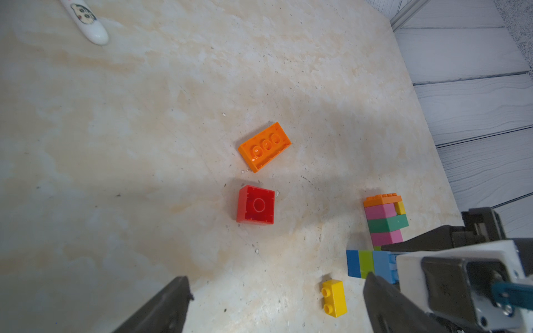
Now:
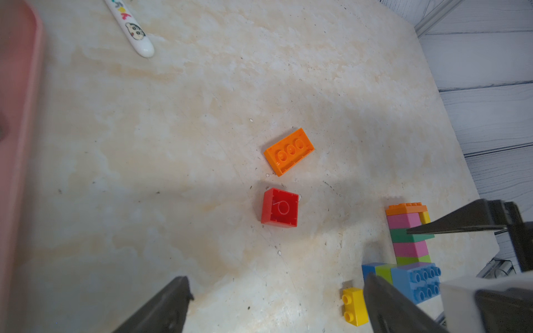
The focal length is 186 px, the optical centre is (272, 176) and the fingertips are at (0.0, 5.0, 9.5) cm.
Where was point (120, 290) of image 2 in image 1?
[77, 305]
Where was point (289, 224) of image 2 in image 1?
[265, 221]
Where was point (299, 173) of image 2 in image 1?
[276, 168]
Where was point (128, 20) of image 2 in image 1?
[74, 1]
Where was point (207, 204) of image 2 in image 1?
[176, 205]
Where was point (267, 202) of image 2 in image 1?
[242, 200]
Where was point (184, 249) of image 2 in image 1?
[151, 255]
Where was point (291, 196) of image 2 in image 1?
[266, 193]
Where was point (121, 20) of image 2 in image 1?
[65, 0]
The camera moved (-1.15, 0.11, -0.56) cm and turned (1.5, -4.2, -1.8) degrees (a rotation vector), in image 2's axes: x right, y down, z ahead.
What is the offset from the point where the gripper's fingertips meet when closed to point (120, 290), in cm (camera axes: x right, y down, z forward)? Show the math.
In image 1: (77, 305)
Lens distortion: small
With the camera's turn undone = (77, 305) rotated by (-1.5, 4.2, 1.8) degrees = (97, 297)
Disparity in x = 97 - 120 = -23 px
Pixels from centre = 97 - 272 = -175 px
Depth = (focal length * move right - pixels from centre * move ahead) / disparity = (186 * (-1.15) - (-175) * (-0.56)) / (-23) = (-213.9 - 98) / (-23) = -311.9 / (-23) = 13.6 cm
Right of the camera ≈ -11.2 cm
Down from the camera ≈ 7.8 cm
Offset = (right, down, depth) - fingertips = (-11.2, 7.8, 13.6) - (0.0, 5.0, 9.5) = (-11.2, 2.8, 4.1) cm
Would closing now pinch that exact spot? no
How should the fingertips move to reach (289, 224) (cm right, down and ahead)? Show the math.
In image 1: (265, 221)
Lens distortion: small
With the camera's turn undone = (265, 221) rotated by (-1.5, 4.2, 1.8) degrees = (277, 226)
Disparity in x = 277 - 289 = -12 px
Pixels from centre = 277 - 272 = 5 px
Depth = (focal length * move right - pixels from centre * move ahead) / disparity = (186 * (-1.15) - 5 * (-0.56)) / (-12) = (-213.9 - (-2.8)) / (-12) = -211.1 / (-12) = 17.6 cm
Right of the camera ≈ 1.5 cm
Down from the camera ≈ 4.2 cm
Offset = (right, down, depth) - fingertips = (1.5, 4.2, 17.6) - (0.0, 5.0, 9.5) = (1.5, -0.8, 8.1) cm
Would closing now pinch that exact spot? no
